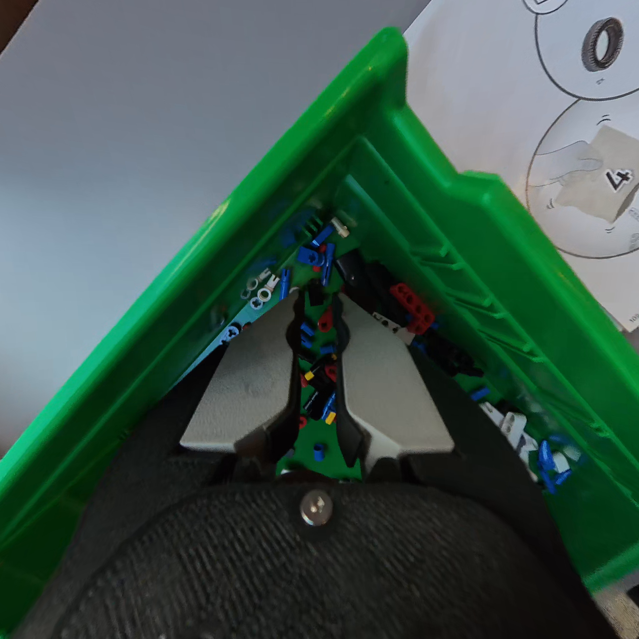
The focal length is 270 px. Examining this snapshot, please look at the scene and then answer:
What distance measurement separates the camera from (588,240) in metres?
0.147

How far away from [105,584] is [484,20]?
225 millimetres

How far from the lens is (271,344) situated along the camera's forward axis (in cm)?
9.5

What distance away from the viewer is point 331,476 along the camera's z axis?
0.193 metres

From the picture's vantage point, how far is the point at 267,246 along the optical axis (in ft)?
0.292

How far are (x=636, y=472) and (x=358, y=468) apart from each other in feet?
0.455

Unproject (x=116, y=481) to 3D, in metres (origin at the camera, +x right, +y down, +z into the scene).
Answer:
(-0.043, 0.034, 0.057)

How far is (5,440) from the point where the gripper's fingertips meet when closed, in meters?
0.228

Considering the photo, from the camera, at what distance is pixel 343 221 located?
0.142 metres

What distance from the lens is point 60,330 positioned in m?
0.159

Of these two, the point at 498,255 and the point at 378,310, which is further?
the point at 378,310

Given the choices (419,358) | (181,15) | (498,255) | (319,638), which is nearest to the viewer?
(319,638)

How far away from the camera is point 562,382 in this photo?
0.096m

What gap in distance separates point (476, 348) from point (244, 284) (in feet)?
0.402

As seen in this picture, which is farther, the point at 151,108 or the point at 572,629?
the point at 151,108

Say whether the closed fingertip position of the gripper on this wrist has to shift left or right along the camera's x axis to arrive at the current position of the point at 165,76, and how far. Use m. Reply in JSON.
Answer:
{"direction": "left", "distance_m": 0.074}

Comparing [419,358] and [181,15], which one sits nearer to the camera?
[419,358]

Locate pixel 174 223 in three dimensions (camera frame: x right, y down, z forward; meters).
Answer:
(-0.080, -0.053, 0.147)

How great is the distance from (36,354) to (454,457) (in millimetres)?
227

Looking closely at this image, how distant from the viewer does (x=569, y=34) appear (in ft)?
0.411

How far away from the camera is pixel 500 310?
0.088 meters

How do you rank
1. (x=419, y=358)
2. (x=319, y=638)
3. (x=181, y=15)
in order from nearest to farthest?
1. (x=319, y=638)
2. (x=419, y=358)
3. (x=181, y=15)

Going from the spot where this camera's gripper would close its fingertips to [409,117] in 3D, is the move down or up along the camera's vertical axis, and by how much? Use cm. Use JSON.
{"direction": "up", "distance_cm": 2.9}

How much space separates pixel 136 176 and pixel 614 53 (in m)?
0.240

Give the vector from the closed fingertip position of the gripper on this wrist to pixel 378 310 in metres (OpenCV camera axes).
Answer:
(0.036, 0.009, 0.009)

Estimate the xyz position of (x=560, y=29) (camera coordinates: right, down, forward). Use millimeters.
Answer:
(112, -135, 125)

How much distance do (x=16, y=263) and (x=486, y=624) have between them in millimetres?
233
